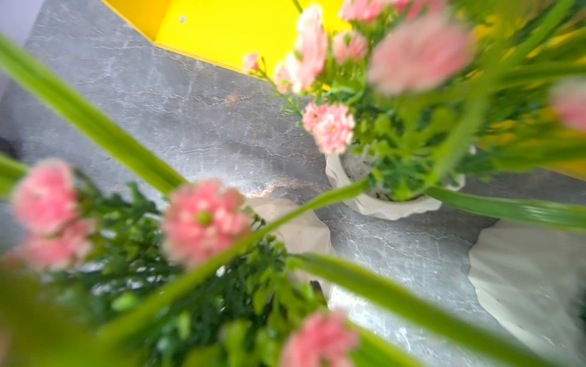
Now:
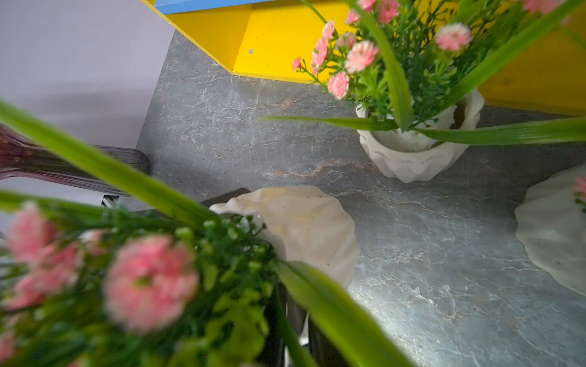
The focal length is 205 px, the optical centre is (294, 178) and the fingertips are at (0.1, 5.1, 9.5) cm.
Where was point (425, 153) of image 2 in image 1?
[405, 207]
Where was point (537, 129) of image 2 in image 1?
[554, 212]
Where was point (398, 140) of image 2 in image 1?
[376, 189]
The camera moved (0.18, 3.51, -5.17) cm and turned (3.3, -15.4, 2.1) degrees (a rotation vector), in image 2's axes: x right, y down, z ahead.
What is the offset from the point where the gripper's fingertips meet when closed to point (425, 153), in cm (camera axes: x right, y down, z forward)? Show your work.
In image 1: (405, 207)
Lens distortion: small
Corrected for the turn = (405, 207) rotated by (-3.3, 15.4, -2.1) degrees = (494, 221)
Parallax in x = 494 - 425 = 69 px
Pixels from centre = 494 - 294 = 200 px
Depth = (focal length * move right - pixels from centre * move ahead) / parallax = (205 * 0.18 - 200 * (-5.17)) / 69 = (36.9 - (-1034)) / 69 = 1070.9 / 69 = 15.5 cm
Right of the camera ~ 9.9 cm
Down from the camera ~ -1.7 cm
From the fingertips = (right, down, depth) - fingertips = (9.9, -1.7, 15.5) - (0.1, 5.1, 9.5) = (9.8, -6.8, 6.0) cm
Between the fingers? no
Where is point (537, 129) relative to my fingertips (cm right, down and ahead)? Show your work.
In image 1: (554, 212)
Lens distortion: small
Corrected for the turn = (554, 212) rotated by (-3.3, 15.4, -2.1) degrees = (790, 232)
Parallax in x = 790 - 537 = 253 px
Pixels from centre = 790 - 294 = 496 px
Depth = (focal length * move right - pixels from centre * move ahead) / parallax = (205 * 0.18 - 496 * (-5.17)) / 253 = (36.9 - (-2564.32)) / 253 = 2601.22 / 253 = 10.3 cm
Right of the camera ~ 12.2 cm
Down from the camera ~ -2.3 cm
From the fingertips = (right, down, depth) - fingertips = (12.2, -2.3, 10.3) - (0.1, 5.1, 9.5) = (12.1, -7.4, 0.8) cm
Between the fingers? no
